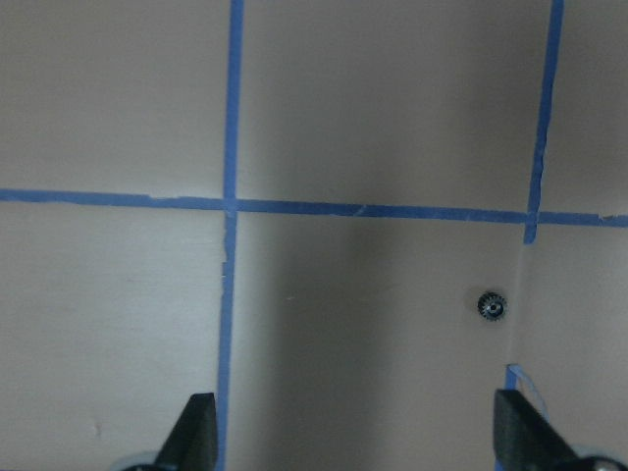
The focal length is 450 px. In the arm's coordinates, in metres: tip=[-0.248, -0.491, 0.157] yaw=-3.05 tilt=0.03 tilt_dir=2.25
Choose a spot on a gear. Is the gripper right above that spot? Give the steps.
Gear: at (492, 304)
Going straight down, the gripper lands at: (329, 284)
Offset right in the image ≈ 0.120 m
Offset up in the image ≈ -0.017 m
Image right, in the arm's axes = (cos(yaw), sin(yaw)) = (cos(-3.05), sin(-3.05)) = (-0.996, -0.091)
Image up, in the arm's axes = (-sin(yaw), cos(yaw)) = (0.091, -0.996)
Move = offset right × image right + offset up × image up = 0.120 × (-0.996, -0.091) + (-0.017) × (0.091, -0.996) = (-0.121, 0.006) m
Goal = tip + move = (-0.248, -0.491) + (-0.121, 0.006) = (-0.369, -0.485) m
Distance to move = √((-0.121)² + 0.006²) = 0.121 m
Lined up (within 0.02 m)? 0.121 ≥ 0.02, so no
